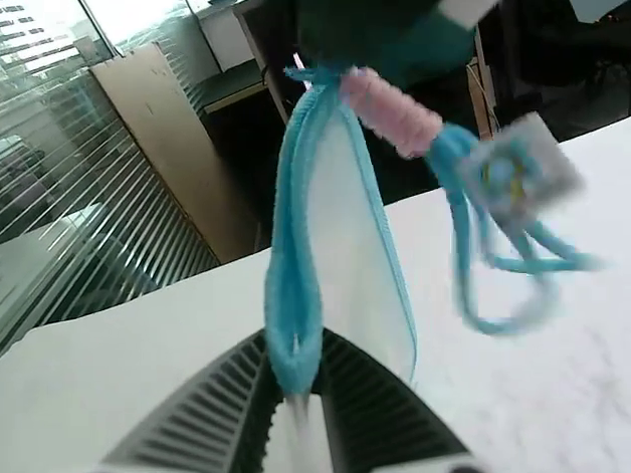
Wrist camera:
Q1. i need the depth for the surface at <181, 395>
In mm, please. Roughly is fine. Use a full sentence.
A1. From where the picture was taken, the surface at <181, 395> is about 102 mm away.

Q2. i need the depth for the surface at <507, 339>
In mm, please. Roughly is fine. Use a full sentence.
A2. From where the picture was taken, the surface at <507, 339> is about 315 mm away.

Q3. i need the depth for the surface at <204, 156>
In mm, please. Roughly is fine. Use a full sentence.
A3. From where the picture was taken, the surface at <204, 156> is about 1673 mm away.

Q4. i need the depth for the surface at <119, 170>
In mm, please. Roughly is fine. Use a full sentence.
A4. From where the picture was taken, the surface at <119, 170> is about 1181 mm away.

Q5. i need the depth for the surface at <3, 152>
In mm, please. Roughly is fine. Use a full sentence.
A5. From where the picture was taken, the surface at <3, 152> is about 890 mm away.

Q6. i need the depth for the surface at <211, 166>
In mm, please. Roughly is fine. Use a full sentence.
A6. From where the picture was taken, the surface at <211, 166> is about 1720 mm away.

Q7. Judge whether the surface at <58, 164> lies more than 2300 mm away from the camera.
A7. No.

